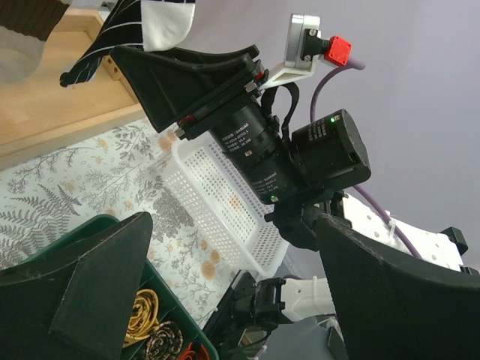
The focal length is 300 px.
<question>Swiping the brown-beige striped sock seen at (27, 20) away from the gripper: left or right, from the camera's view?
a: left b: right</question>
<answer>a</answer>
<question>Cropping away the half of the image with the brown-beige striped sock seen at (27, 20), which half would be kept, right or left?
a: right b: left</question>
<answer>a</answer>
